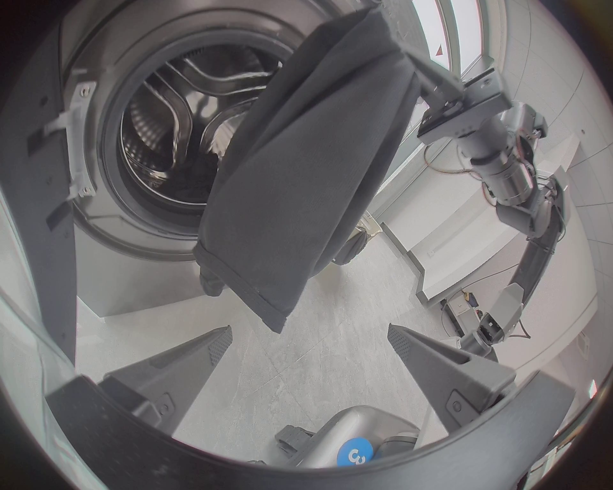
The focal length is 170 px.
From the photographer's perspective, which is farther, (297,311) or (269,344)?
(297,311)

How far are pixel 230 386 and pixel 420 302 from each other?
1.977 meters

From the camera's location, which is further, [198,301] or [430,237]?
[430,237]

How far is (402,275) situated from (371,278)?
0.773 metres

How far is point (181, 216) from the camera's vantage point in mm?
258

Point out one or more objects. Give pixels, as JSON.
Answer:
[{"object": "black garment", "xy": [306, 173]}]

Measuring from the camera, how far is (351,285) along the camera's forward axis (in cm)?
101.0

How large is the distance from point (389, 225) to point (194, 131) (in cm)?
246.8

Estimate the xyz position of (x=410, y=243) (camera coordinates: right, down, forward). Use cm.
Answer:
(151.5, -2.7, 216.7)

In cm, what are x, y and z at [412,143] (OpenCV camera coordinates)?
(118.6, -114.2, 148.2)

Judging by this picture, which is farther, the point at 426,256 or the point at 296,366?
the point at 426,256

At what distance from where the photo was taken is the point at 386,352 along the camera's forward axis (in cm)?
79.5

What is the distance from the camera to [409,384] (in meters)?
0.712

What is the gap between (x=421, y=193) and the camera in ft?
6.229

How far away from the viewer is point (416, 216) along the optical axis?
2.022 metres

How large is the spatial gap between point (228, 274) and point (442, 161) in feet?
8.506

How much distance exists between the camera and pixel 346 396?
0.509 metres

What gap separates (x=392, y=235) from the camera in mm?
2284
